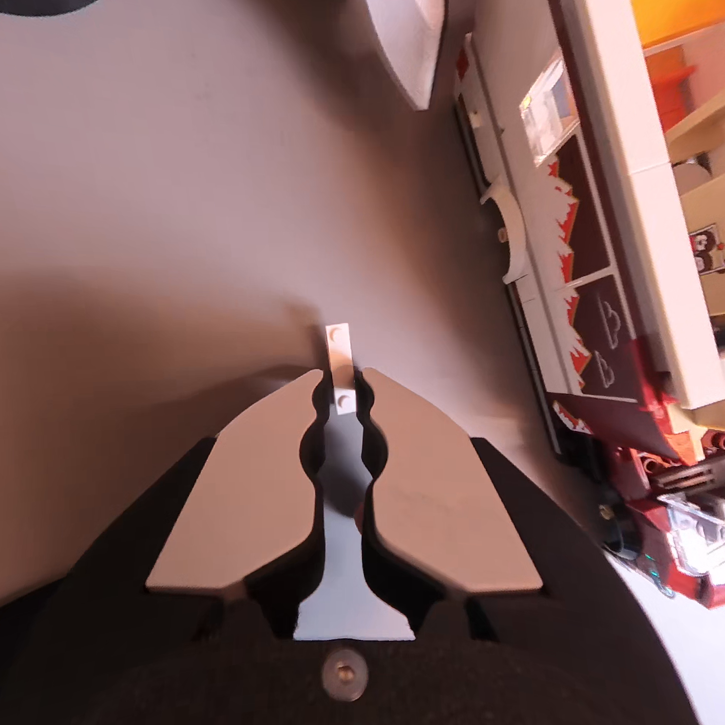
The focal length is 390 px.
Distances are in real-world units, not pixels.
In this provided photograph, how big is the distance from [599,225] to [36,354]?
18.4 cm

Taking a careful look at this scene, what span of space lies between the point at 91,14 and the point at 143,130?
0.137 feet

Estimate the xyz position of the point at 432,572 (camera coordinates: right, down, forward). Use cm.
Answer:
(1.2, 3.6, 6.3)

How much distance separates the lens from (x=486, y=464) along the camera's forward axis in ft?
0.287

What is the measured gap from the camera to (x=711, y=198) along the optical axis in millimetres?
102

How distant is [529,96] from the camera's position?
108 millimetres

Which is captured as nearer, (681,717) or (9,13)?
(681,717)

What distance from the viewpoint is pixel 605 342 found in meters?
0.102

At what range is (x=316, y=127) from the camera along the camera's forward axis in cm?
14.9

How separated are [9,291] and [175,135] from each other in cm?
8.4

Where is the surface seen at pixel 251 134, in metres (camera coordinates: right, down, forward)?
(-0.040, -0.081, 0.148)

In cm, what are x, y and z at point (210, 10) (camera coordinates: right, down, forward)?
(-5.4, -12.2, 14.8)

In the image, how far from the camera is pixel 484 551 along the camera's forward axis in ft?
0.219

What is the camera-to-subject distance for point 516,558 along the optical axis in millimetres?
66

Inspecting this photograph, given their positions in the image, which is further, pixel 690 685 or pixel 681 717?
pixel 690 685

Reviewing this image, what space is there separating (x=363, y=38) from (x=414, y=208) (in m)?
0.061

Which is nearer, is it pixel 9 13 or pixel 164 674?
pixel 164 674

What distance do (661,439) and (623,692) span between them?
0.061 metres

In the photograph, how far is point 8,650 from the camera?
0.121m

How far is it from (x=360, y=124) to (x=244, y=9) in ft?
0.183

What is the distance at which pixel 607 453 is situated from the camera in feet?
0.424
